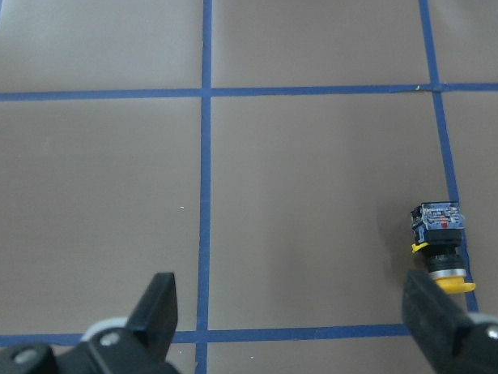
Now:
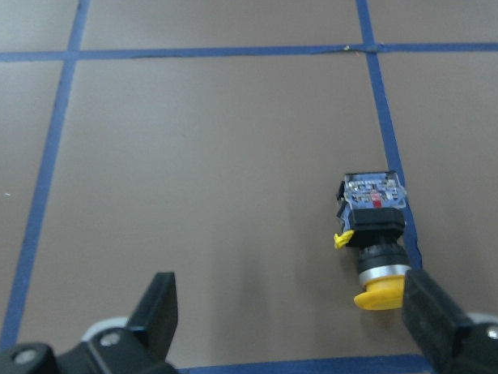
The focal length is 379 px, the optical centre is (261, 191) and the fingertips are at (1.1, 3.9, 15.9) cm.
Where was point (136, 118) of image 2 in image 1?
[263, 147]
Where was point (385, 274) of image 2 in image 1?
[448, 275]
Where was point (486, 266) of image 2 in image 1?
out of view
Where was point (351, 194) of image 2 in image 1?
[427, 218]
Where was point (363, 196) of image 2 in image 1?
[435, 220]
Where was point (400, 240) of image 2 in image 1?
[457, 249]
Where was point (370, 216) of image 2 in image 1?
[439, 234]
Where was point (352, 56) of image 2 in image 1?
[421, 94]
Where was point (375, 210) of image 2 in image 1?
[443, 230]
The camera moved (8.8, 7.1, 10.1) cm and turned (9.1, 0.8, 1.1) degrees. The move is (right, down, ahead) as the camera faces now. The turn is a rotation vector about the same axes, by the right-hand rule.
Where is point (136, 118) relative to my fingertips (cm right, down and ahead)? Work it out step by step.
Match in image 1: (263, 147)
Lens distortion: small
Corrected for the turn = (263, 147) rotated by (-9.1, -0.8, -1.1) degrees = (257, 207)
Disparity in x = 257 - 136 = 121 px
Pixels from centre = 257 - 261 = -4 px
Depth = (focal length · move right - pixels from centre · move ahead) / disparity = (379 · 8.8 - (-4) · 10.1) / 121 = (3335.2 - (-40.4)) / 121 = 3375.6 / 121 = 27.9 cm
Right of the camera = (x - centre x) · depth / focal length = (136 - 261) · 27.9 / 379 = -9.2 cm
Down from the camera = (y - centre y) · depth / focal length = (118 - 191) · 27.9 / 379 = -5.4 cm
From the fingertips = (right, down, depth) - fingertips = (-9.2, -5.4, 27.9) - (1.1, 3.9, 15.9) = (-10.3, -9.3, 12.0) cm
Between the fingers? no
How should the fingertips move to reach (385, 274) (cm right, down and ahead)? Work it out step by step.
Match in image 1: (448, 275)
Lens distortion: small
Corrected for the turn = (448, 275) rotated by (-9.1, -0.8, -1.1) degrees = (453, 336)
Disparity in x = 453 - 385 = 68 px
Pixels from centre = 453 - 261 = 192 px
Depth = (focal length · move right - pixels from centre · move ahead) / disparity = (379 · 8.8 - 192 · 10.1) / 68 = (3335.2 - 1939.2) / 68 = 1396 / 68 = 20.5 cm
Right of the camera = (x - centre x) · depth / focal length = (385 - 261) · 20.5 / 379 = 6.7 cm
Down from the camera = (y - centre y) · depth / focal length = (274 - 191) · 20.5 / 379 = 4.5 cm
From the fingertips = (right, down, depth) - fingertips = (6.7, 4.5, 20.5) - (1.1, 3.9, 15.9) = (5.6, 0.6, 4.6) cm
Between the fingers? no
